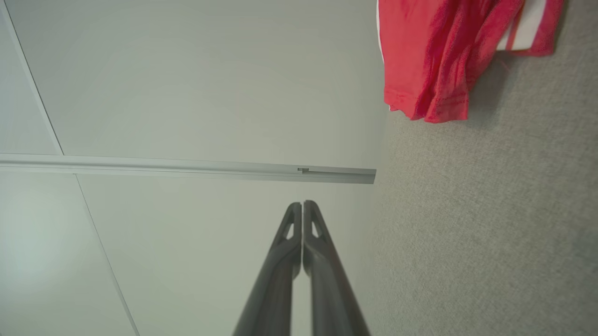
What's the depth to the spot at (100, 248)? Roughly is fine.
80cm

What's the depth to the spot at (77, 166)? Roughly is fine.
67cm

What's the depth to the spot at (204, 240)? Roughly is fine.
81cm

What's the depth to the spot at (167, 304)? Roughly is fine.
90cm

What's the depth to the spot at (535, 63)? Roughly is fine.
13cm

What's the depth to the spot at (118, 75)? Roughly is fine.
57cm

